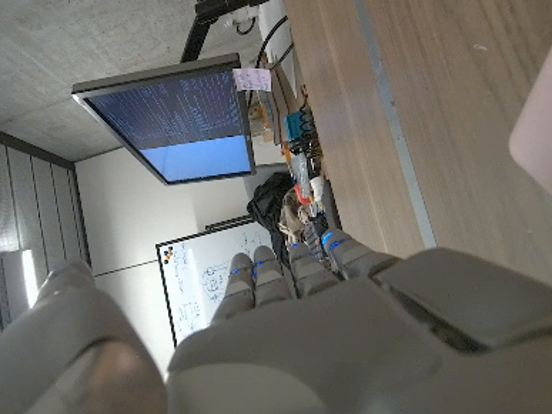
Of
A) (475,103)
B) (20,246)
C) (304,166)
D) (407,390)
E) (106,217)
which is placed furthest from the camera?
(106,217)

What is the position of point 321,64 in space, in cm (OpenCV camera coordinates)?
(5.4, -17.0, 44.6)

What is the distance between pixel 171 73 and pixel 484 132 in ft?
1.980

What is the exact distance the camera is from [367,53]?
305mm

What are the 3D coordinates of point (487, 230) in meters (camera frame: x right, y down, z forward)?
(0.114, 0.013, 0.207)

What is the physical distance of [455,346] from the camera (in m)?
0.068

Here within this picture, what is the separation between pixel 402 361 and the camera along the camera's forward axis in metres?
0.065

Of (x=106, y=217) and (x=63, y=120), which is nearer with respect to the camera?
(x=63, y=120)

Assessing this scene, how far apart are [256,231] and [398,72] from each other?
6.067 ft

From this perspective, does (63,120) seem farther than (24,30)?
Yes

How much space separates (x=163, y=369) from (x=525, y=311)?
257.1 centimetres

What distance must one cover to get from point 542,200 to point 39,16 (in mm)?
1560

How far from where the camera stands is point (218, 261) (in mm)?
2040

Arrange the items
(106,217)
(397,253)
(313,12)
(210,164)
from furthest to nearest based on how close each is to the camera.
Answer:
(106,217)
(210,164)
(313,12)
(397,253)

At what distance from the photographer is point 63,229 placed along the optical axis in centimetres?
203.4

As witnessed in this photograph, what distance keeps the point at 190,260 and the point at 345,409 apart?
207.1cm

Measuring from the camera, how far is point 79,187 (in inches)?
90.56

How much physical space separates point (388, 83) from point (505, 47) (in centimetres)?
11.7

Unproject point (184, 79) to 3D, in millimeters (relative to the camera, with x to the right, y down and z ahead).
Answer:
(-199, -251, 662)

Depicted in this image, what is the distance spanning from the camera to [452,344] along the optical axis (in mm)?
68

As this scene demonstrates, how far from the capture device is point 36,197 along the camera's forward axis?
5.988ft

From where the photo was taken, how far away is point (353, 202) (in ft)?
1.478
